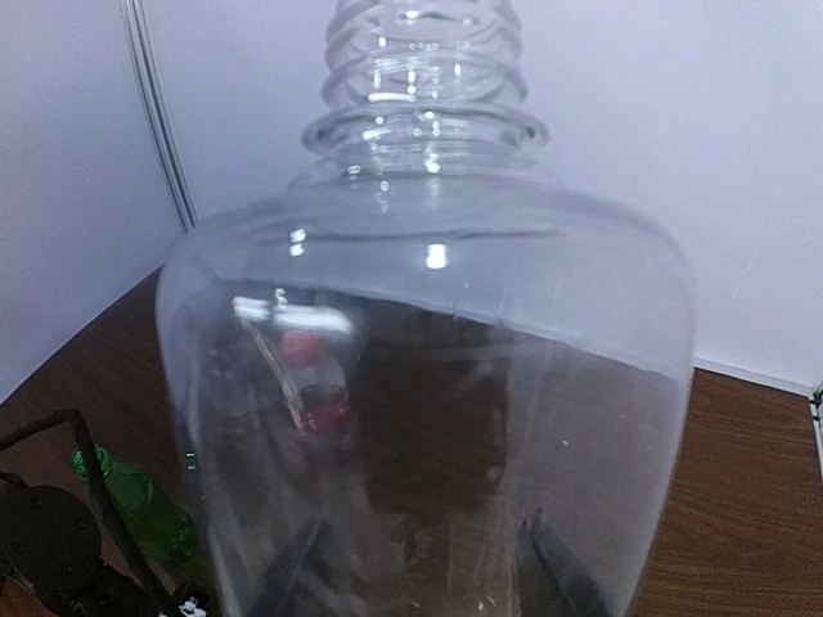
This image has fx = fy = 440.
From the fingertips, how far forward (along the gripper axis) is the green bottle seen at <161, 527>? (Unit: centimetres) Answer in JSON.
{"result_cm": 13.1}

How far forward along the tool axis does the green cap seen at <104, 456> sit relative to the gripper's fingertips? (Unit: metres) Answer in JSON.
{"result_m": 0.129}

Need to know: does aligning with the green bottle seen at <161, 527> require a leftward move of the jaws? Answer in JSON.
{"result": true}

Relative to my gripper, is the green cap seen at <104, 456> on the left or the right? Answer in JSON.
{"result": "left"}

